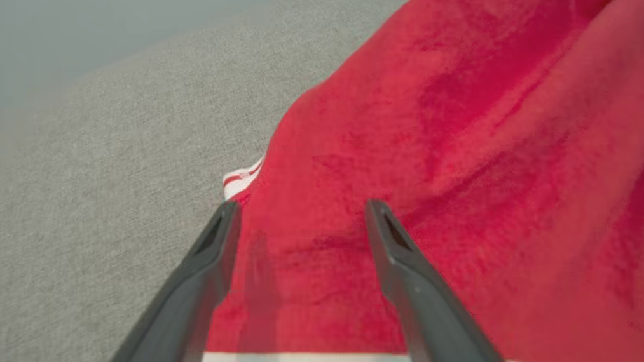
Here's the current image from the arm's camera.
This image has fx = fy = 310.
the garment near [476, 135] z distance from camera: 129 millimetres
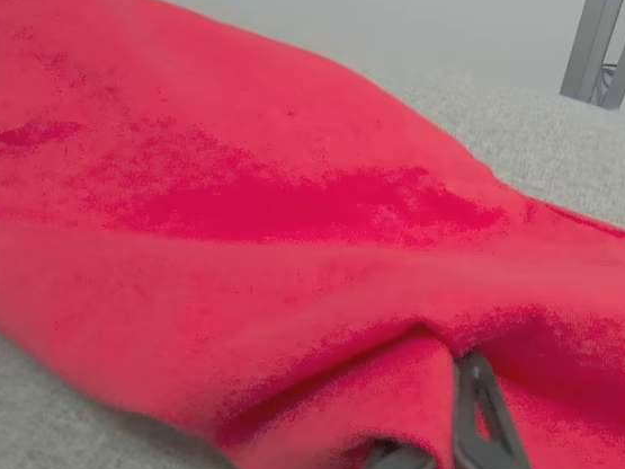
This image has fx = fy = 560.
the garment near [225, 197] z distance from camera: 161 millimetres
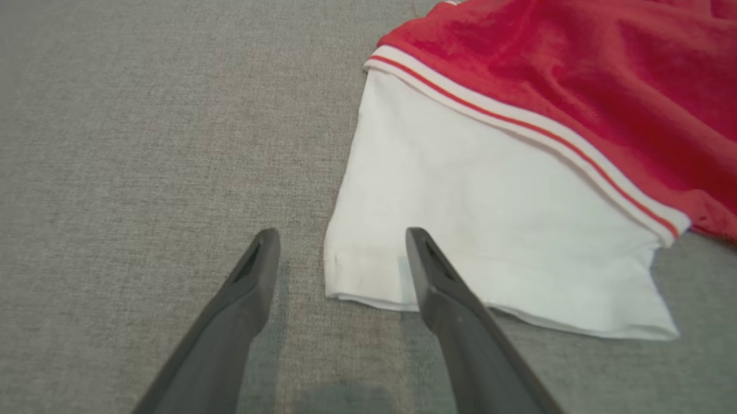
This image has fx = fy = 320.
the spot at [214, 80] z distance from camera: 161 millimetres
